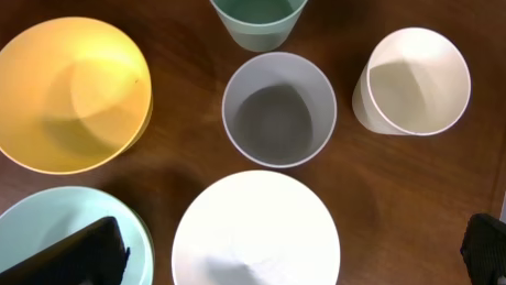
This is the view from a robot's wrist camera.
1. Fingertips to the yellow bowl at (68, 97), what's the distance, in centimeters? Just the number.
28.9
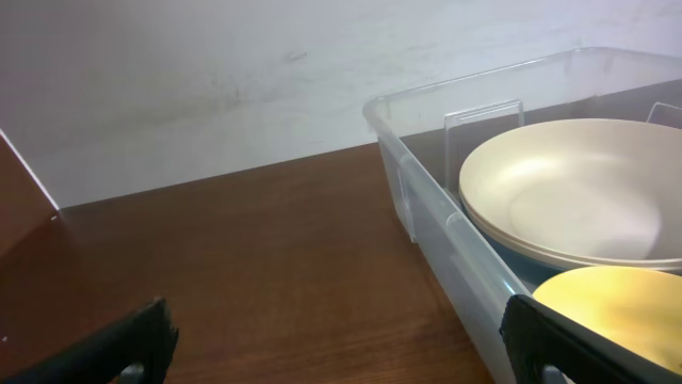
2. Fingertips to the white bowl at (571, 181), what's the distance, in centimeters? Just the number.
35.2
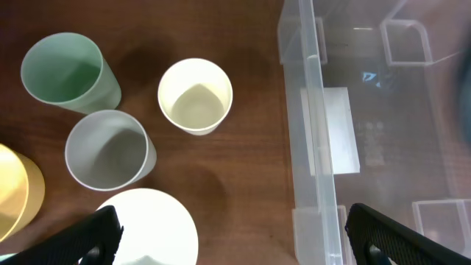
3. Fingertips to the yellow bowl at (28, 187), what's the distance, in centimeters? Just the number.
26.2
